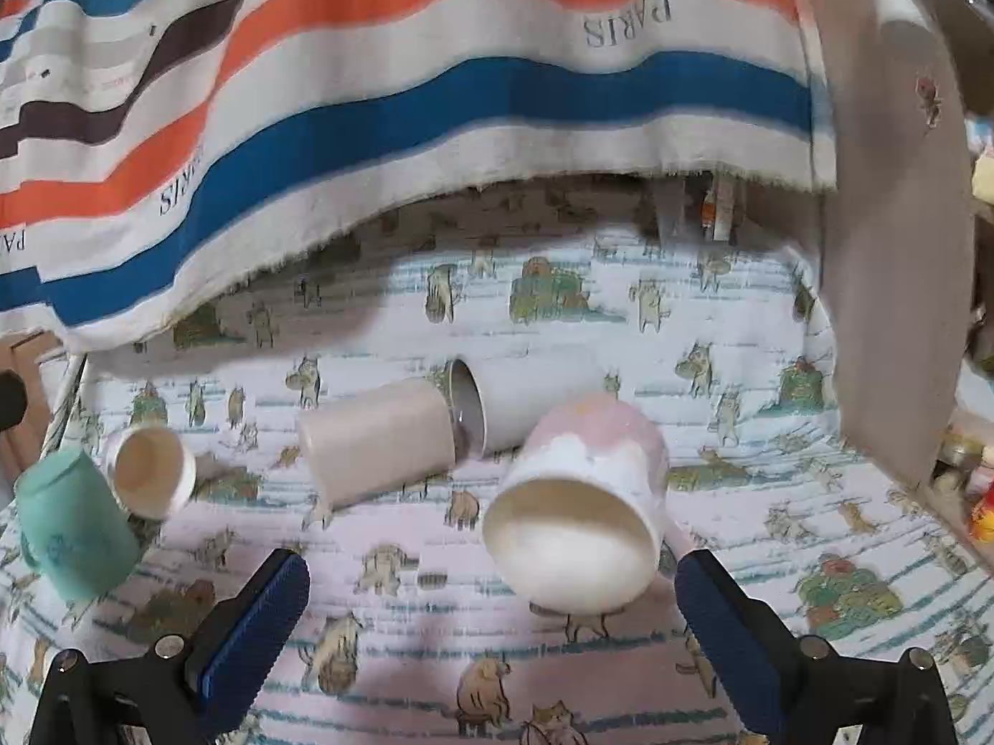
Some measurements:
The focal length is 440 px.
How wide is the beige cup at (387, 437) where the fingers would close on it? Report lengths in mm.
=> 71 mm
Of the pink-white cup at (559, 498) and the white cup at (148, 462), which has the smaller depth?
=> the pink-white cup
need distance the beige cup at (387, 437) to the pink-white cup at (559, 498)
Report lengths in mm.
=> 146 mm
